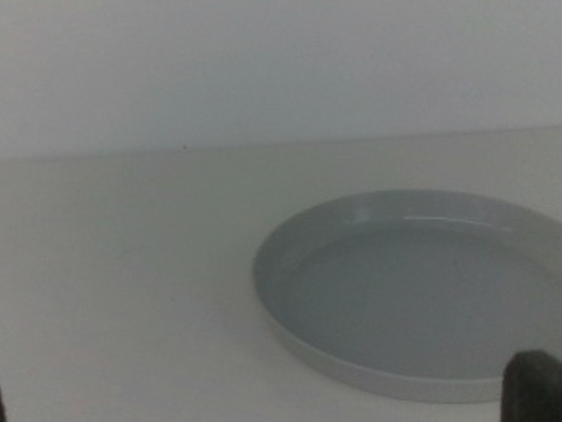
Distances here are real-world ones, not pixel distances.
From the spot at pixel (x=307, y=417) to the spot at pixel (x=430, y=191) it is 20.5cm.
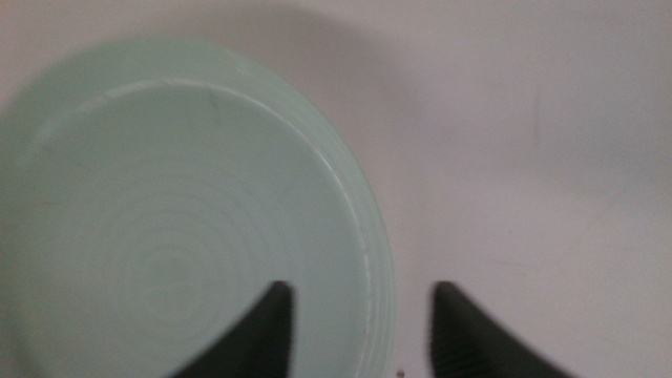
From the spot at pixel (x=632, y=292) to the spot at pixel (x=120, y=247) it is 19.4cm.
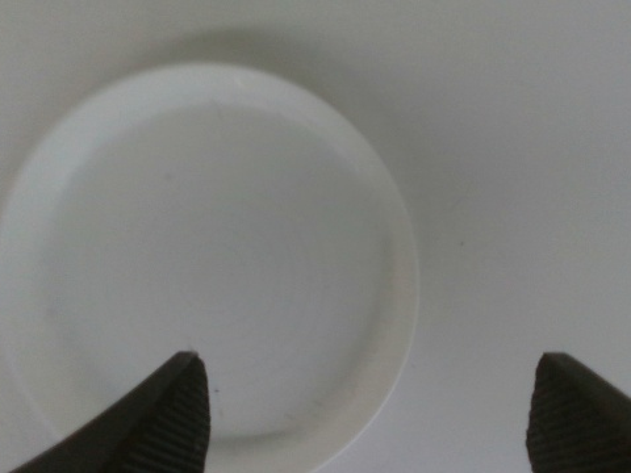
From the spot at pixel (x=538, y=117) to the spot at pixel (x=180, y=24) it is 16.5cm.
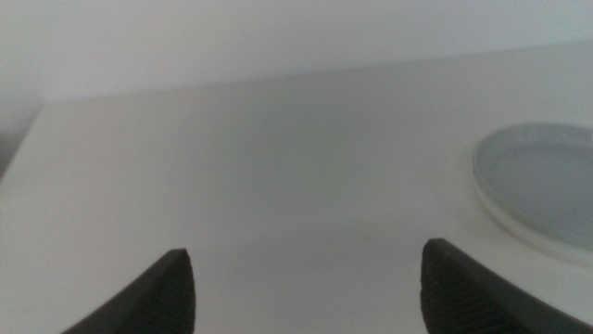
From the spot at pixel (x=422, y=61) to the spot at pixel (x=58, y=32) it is 51.2cm.
